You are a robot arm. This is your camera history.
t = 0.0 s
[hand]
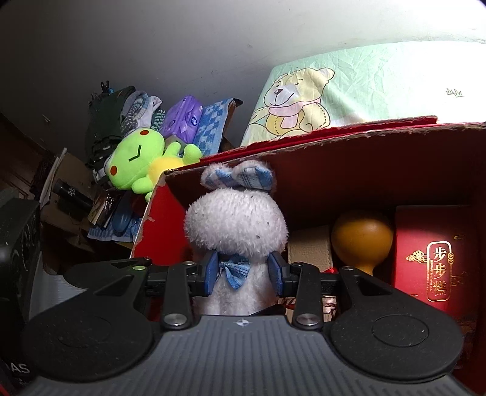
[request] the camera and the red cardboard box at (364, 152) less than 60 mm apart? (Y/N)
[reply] N
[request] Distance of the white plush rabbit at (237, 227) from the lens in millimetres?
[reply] 132 mm
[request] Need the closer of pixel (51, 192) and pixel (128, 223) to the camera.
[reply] pixel (128, 223)
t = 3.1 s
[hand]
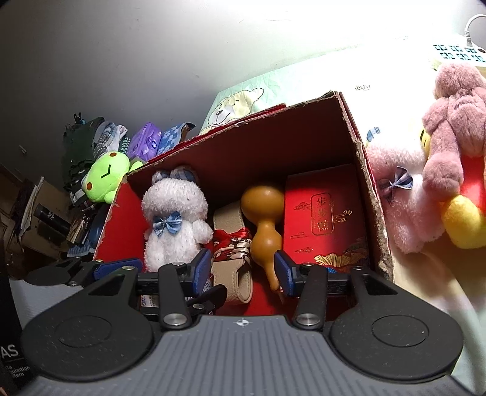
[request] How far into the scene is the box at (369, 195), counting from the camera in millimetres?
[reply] 114 mm
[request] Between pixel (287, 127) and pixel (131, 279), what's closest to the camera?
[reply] pixel (131, 279)
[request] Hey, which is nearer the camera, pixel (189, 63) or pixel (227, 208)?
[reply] pixel (227, 208)
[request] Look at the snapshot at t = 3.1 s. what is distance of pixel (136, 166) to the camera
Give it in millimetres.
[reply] 505 mm
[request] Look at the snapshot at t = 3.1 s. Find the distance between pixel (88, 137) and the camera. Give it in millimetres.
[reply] 573 mm
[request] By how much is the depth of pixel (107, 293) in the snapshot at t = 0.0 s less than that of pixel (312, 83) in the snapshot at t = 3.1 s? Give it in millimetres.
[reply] 350 mm
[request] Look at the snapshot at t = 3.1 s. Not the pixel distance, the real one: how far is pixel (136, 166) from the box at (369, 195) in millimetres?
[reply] 519 mm
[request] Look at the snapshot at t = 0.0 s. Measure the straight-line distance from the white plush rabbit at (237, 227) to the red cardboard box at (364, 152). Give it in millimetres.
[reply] 93 mm
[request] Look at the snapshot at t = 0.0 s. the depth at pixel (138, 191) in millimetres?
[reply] 375 mm
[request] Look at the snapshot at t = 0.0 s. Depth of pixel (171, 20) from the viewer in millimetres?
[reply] 425 mm
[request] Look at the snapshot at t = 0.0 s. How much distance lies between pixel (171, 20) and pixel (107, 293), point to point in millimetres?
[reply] 622 mm
